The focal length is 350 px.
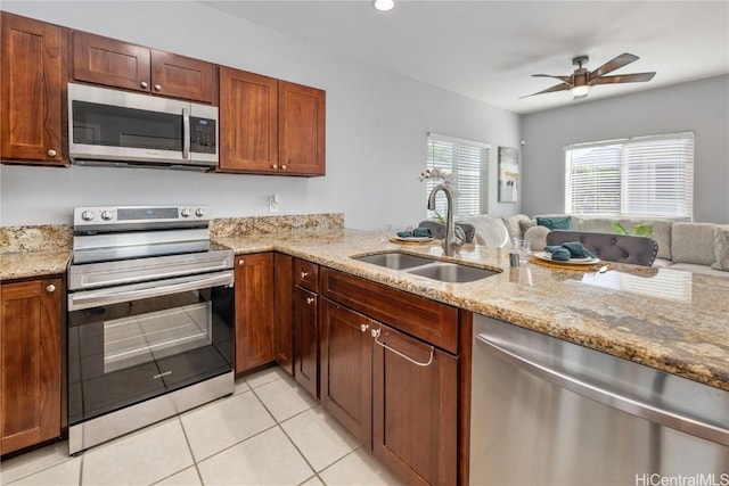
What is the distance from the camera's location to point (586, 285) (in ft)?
4.08

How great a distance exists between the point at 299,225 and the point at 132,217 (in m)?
1.28

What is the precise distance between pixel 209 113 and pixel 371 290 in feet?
5.31

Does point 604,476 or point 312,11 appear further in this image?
point 312,11

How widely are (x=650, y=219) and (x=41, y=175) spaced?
20.2 feet

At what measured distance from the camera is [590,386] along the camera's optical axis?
0.82 meters

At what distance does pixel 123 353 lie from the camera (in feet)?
5.72

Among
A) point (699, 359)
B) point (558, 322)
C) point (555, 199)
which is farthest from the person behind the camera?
point (555, 199)

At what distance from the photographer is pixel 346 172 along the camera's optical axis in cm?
348

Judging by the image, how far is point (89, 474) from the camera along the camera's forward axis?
1541 millimetres

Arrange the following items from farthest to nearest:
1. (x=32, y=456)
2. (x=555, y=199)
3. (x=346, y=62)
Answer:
(x=555, y=199)
(x=346, y=62)
(x=32, y=456)

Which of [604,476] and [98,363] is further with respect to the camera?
[98,363]

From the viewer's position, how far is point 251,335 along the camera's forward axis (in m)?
2.22

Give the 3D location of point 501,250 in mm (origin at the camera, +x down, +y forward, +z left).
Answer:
(46, 1979, -787)

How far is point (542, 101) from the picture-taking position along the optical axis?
5.13m

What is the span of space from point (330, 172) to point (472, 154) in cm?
259

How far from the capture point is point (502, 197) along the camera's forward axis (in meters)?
5.53

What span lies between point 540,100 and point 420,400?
5214mm

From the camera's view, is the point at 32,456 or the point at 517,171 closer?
the point at 32,456

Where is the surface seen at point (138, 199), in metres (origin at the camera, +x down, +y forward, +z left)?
(-0.29, 2.32, 1.52)

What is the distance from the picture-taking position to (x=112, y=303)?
166 cm

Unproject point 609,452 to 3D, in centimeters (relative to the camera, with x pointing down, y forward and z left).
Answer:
(53, 87, -62)

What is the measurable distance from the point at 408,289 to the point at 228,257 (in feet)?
3.96
